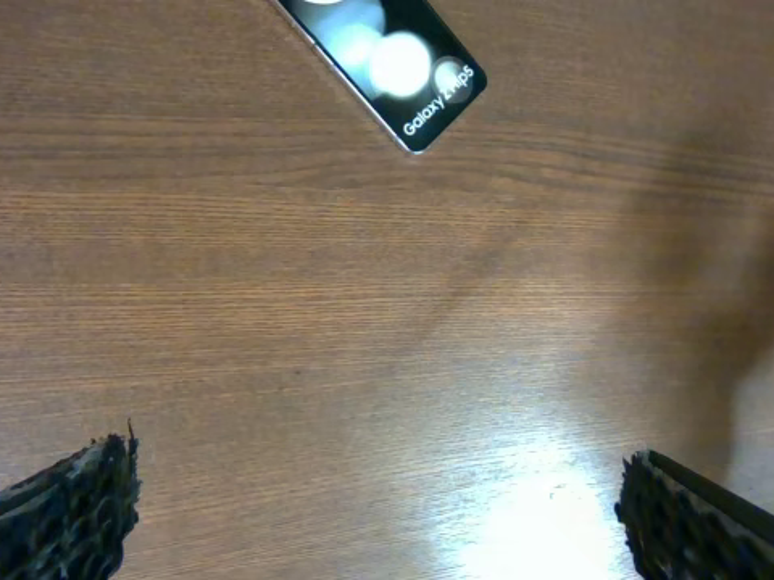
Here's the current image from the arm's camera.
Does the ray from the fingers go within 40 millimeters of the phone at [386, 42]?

no

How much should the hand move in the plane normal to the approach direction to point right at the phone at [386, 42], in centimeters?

left 0.2 centimeters and up 6.9 centimeters

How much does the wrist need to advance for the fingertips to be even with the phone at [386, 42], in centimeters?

25.7 centimeters

